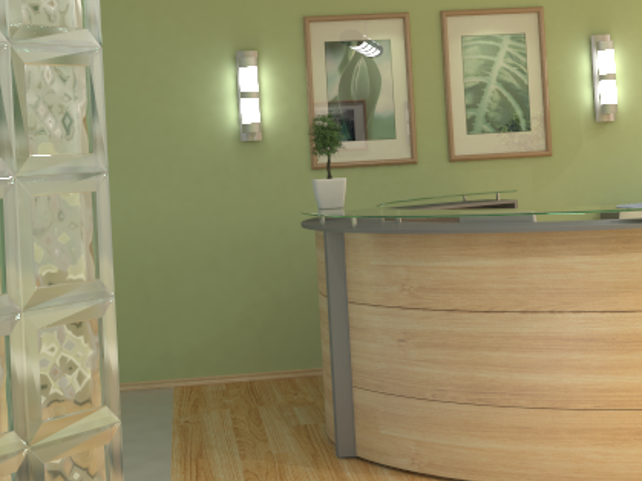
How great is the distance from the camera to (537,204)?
29.5ft

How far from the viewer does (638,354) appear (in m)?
5.39

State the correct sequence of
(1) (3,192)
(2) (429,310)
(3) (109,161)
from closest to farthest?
(1) (3,192) < (2) (429,310) < (3) (109,161)

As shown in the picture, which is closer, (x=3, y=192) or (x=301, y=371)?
(x=3, y=192)

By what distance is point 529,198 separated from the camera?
8984 millimetres

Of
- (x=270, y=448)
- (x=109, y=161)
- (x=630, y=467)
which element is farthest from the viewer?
(x=109, y=161)

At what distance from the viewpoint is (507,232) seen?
18.0 ft

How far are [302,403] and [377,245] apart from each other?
2090 mm

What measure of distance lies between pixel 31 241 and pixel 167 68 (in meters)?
6.75

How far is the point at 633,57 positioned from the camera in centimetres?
900

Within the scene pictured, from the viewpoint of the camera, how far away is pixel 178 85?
871 cm

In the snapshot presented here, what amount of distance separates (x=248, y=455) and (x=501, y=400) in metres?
1.51

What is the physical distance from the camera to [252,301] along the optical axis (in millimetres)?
8833

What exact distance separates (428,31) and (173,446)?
3.38 meters

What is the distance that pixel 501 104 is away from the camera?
29.3 feet

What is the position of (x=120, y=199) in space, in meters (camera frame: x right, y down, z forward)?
(-1.28, -0.26, 8.72)

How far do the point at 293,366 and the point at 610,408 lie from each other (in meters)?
3.69

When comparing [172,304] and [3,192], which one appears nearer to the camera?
[3,192]

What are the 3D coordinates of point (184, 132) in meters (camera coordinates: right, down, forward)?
(-0.88, -0.70, 8.73)

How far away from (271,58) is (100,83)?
6642mm

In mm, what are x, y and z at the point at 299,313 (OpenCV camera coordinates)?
(-136, 465, 8870)

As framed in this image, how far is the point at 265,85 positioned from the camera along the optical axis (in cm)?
876

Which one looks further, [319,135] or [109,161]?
[109,161]
